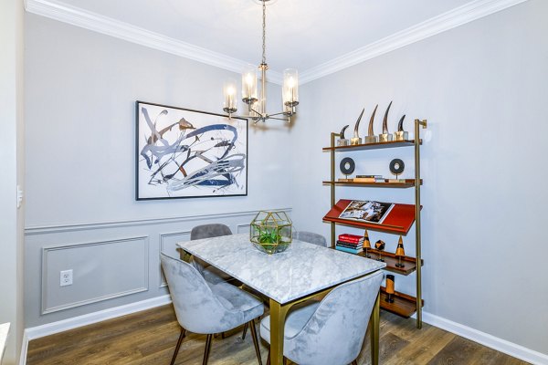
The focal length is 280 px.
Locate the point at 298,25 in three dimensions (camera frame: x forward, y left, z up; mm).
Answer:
(2449, -211, 1372)

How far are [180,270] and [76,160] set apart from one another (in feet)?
4.99

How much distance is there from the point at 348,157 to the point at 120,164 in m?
2.26

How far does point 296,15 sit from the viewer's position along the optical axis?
230 cm

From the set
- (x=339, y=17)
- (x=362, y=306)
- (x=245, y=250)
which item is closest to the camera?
(x=362, y=306)

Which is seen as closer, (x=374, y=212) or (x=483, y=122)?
(x=483, y=122)

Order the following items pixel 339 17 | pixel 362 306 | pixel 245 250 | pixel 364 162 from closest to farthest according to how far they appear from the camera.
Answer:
pixel 362 306 < pixel 245 250 < pixel 339 17 < pixel 364 162

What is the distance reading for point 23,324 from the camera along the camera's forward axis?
6.65 ft

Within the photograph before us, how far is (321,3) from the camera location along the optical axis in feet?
7.05

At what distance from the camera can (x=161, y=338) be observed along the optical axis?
220cm

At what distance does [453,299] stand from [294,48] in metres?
2.74

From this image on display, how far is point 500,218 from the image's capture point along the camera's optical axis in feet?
6.85

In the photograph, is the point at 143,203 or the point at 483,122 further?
the point at 143,203

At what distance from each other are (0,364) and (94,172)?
1901 mm

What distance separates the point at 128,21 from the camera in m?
2.43

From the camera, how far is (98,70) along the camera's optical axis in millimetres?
2406

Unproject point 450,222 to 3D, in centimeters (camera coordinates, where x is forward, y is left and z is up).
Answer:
(235, -147, -33)

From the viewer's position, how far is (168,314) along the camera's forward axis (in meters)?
2.60

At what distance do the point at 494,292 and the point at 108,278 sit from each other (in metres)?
3.14

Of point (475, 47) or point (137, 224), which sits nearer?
point (475, 47)

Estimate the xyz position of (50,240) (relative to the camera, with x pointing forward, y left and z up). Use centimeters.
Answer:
(223, 177, -46)

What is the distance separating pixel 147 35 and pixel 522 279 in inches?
143

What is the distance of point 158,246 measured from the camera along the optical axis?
9.01 ft
